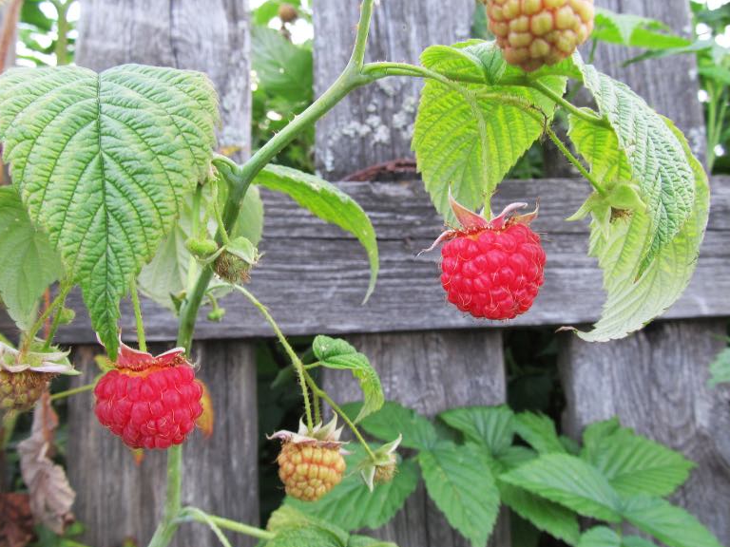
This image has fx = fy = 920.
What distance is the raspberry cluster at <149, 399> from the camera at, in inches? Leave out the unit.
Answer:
7
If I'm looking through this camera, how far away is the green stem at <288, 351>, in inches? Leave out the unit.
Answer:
8
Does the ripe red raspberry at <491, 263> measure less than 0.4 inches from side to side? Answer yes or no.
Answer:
no
